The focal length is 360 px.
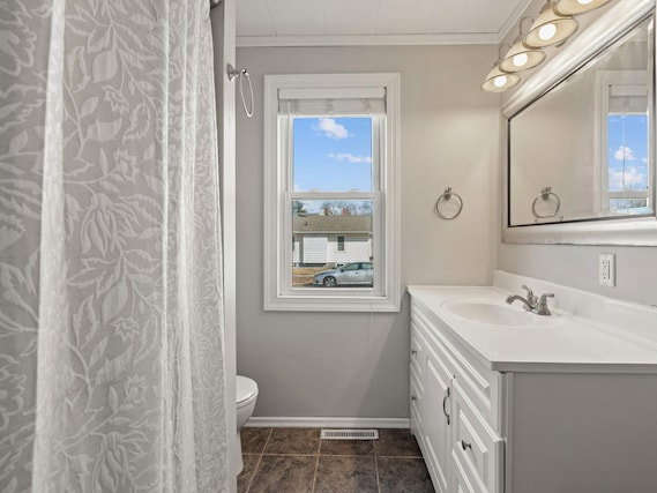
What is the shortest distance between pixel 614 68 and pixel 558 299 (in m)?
0.89

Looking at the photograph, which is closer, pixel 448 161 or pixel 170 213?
pixel 170 213

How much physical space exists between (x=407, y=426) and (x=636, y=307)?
5.03 feet

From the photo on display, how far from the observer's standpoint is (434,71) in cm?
219

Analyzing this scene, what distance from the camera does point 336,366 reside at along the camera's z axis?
2.25 m

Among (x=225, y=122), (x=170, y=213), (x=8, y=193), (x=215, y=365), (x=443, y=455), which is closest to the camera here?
(x=8, y=193)

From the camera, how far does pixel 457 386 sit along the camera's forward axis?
122cm

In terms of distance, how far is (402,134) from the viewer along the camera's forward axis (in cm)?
221

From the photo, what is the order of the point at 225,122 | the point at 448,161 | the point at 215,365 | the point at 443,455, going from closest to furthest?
1. the point at 215,365
2. the point at 225,122
3. the point at 443,455
4. the point at 448,161

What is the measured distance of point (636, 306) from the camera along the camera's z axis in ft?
3.55

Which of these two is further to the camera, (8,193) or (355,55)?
(355,55)

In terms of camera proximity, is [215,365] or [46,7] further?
[215,365]

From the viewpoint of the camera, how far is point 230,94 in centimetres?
114

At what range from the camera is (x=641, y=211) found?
1.08 meters

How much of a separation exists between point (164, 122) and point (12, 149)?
0.26m

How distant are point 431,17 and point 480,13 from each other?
0.27m

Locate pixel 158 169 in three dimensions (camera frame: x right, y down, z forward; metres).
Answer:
(-0.27, -0.13, 0.59)

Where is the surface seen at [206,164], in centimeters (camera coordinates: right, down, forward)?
(-31, -21, 91)

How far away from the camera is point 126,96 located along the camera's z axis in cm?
56

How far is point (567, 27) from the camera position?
1.33m

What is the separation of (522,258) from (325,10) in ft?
5.65

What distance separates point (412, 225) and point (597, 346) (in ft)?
4.28

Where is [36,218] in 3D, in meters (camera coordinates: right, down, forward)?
(-0.31, -0.03, 0.39)
